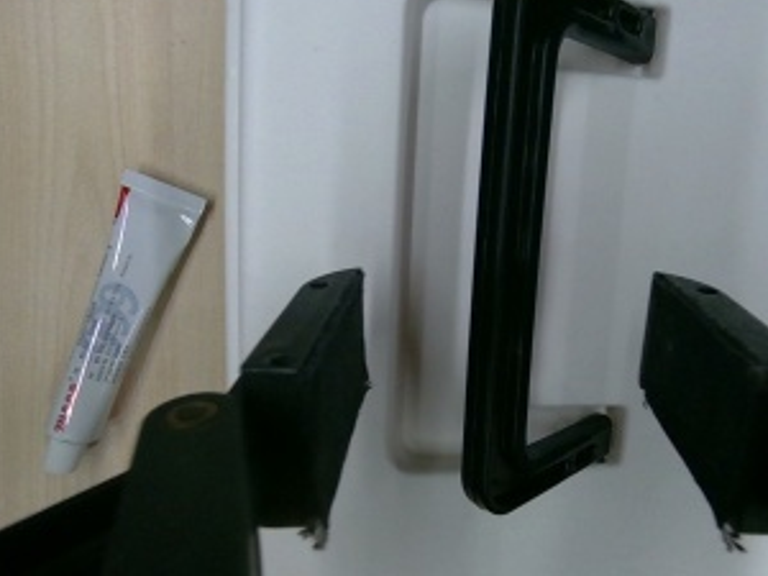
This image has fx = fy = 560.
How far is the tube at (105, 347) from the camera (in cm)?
24.6
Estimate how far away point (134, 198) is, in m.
0.240
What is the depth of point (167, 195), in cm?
24.4
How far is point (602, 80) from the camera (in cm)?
13.0
